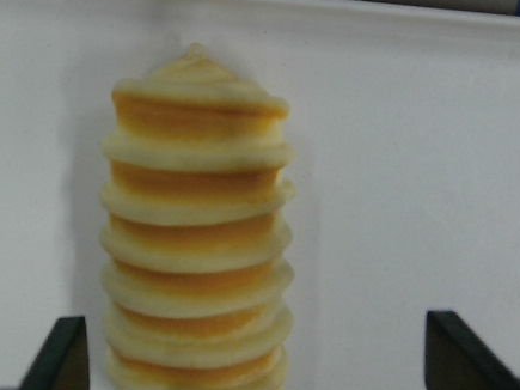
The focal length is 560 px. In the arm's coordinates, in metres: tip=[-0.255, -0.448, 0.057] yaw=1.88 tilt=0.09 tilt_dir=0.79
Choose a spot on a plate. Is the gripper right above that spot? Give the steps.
Plate: at (439, 126)
Where the gripper would land: (246, 294)
Error right in the picture ≈ 0.078 m
Error up in the picture ≈ 0.045 m
Picture right, in the arm's axes = (cos(yaw), sin(yaw)) = (cos(1.88), sin(1.88)) = (-0.304, 0.953)
Picture up, in the arm's axes = (-sin(yaw), cos(yaw)) = (-0.953, -0.304)
Move = error right * picture right + error up * picture up = 0.078 * (-0.304, 0.953) + 0.045 * (-0.953, -0.304) = (-0.067, 0.061) m
Goal = tip + move = (-0.255, -0.448) + (-0.067, 0.061) = (-0.322, -0.387) m
Distance to move = sqrt((-0.067)^2 + 0.061^2) = 0.091 m
Lined up (within 0.02 m)? 0.091 >= 0.02, so no
